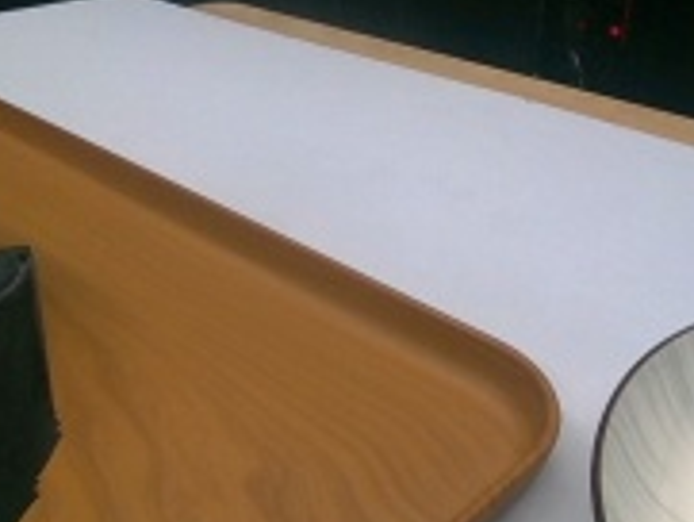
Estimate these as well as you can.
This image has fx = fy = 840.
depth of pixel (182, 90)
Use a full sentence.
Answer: In camera coordinates, pixel (182, 90) has a depth of 48.0 cm.
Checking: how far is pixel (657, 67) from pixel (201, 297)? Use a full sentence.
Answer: Pixel (201, 297) lies at a distance from pixel (657, 67) of about 186.1 cm.
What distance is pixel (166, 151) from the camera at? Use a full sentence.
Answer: Judging by eye, pixel (166, 151) is 39.8 cm from the camera.
